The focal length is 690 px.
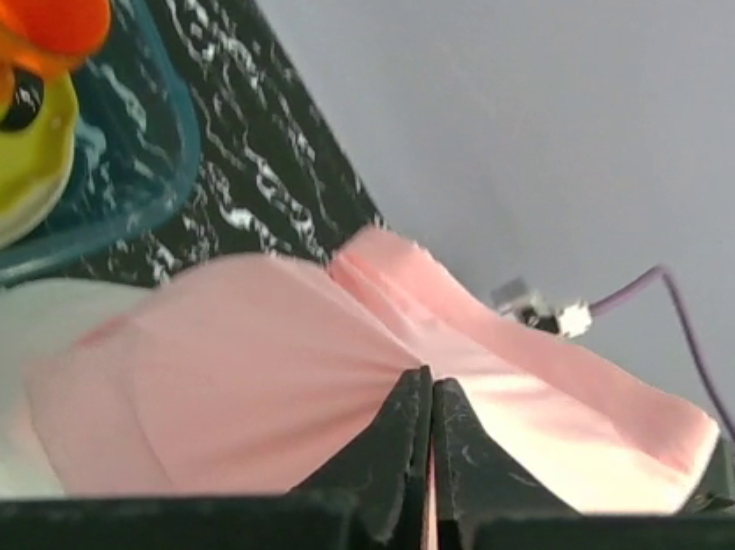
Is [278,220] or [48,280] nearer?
[48,280]

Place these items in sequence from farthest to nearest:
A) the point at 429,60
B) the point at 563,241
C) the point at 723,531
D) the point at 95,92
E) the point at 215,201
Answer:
the point at 563,241, the point at 429,60, the point at 215,201, the point at 95,92, the point at 723,531

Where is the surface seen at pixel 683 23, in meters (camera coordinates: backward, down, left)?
(-0.583, -0.223, -0.279)

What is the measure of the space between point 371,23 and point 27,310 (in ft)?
1.434

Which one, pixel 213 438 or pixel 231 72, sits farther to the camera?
pixel 231 72

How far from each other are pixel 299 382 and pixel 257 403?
1.1 centimetres

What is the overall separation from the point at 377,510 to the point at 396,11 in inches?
26.67

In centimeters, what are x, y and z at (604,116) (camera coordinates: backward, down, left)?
(-65.9, -15.6, -23.3)

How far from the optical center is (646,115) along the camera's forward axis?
0.640 meters

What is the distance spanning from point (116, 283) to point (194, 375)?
0.357m

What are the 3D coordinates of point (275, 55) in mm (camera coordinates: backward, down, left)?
(-692, -216, 89)

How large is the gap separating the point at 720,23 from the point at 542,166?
0.707 ft

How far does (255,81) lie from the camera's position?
2.176 feet

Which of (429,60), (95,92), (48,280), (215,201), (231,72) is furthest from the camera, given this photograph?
(429,60)

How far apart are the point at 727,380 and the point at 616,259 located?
8.18 inches

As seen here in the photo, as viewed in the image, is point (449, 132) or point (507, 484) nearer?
point (507, 484)

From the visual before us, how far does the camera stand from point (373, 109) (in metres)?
0.757

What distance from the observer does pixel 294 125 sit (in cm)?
69.1

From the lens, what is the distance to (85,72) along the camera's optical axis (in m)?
0.527

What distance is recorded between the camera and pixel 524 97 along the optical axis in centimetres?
68.2

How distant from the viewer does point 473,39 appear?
0.671 metres

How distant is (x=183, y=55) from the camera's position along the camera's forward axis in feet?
1.979

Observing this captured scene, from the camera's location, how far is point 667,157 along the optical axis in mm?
654
